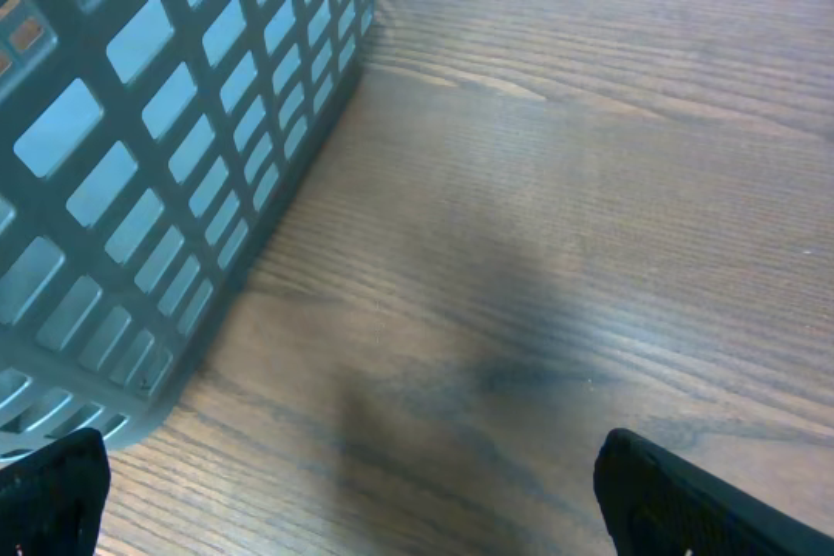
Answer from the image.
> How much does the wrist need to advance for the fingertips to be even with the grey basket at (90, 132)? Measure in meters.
approx. 0.068m
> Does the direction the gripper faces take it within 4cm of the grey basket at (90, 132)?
no
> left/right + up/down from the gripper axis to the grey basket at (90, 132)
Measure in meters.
left: 0.070m and up: 0.048m
